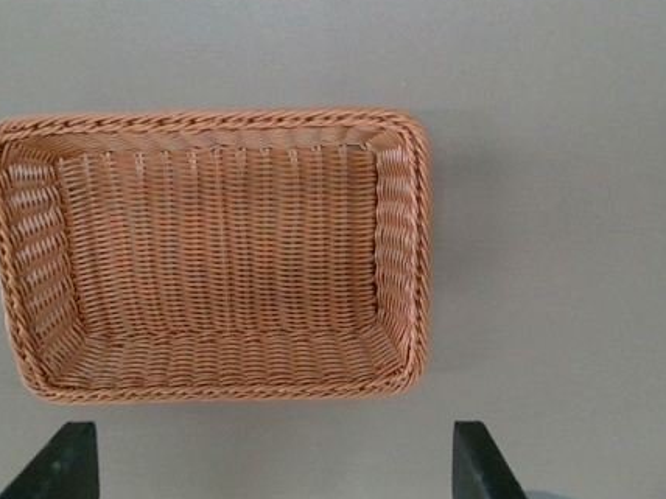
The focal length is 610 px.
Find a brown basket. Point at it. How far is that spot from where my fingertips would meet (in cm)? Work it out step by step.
Where the fingertips would meet: pixel (276, 435), depth ≈ 16.4 cm
Brown basket: pixel (190, 255), depth ≈ 53.6 cm
Forward = object depth - fingertip depth = 53.6 - 16.4 = 37.2 cm
Right of the fingertips ≈ -10.0 cm
Down from the fingertips ≈ -1.9 cm
Straight-line distance = √(forward² + right² + down²) = √(37.2² + (-10.0)² + (-1.9)²) = 38.6 cm
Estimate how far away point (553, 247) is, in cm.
54.3
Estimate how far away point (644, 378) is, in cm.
57.9
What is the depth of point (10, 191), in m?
0.471
